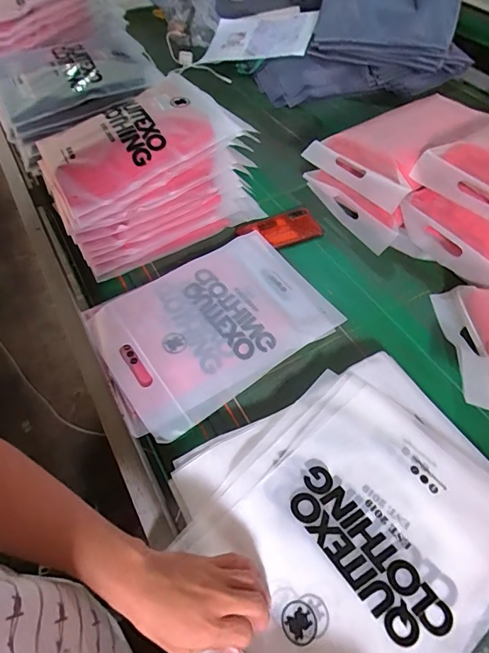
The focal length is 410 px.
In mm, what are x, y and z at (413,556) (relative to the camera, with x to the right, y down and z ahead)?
(187, 253, 491)

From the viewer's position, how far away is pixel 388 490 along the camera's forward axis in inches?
20.60

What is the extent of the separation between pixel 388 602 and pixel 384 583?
0.02 m

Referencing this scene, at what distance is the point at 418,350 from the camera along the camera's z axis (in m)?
0.68

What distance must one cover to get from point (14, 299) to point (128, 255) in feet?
4.57

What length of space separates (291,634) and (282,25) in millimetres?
1302

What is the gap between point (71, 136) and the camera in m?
0.73

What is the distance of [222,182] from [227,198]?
0.04 metres

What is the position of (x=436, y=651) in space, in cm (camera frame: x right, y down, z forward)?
(19.1, 32.4, 45.3)

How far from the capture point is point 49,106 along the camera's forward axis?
2.359 feet

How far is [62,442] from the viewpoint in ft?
4.72

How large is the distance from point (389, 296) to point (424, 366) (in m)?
0.13

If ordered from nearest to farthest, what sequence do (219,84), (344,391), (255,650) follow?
1. (255,650)
2. (344,391)
3. (219,84)

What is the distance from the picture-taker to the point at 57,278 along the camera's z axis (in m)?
0.75

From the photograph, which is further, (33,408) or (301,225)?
(33,408)

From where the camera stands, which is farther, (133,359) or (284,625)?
(133,359)

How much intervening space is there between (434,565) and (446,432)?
157mm

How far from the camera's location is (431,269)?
0.77 metres

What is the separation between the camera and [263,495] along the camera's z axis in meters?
0.52

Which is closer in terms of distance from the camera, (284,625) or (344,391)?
(284,625)

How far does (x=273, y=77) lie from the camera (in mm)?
1080

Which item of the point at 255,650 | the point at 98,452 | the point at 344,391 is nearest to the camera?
the point at 255,650

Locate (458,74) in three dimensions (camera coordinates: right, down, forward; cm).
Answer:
(59.5, -70.6, 111.5)
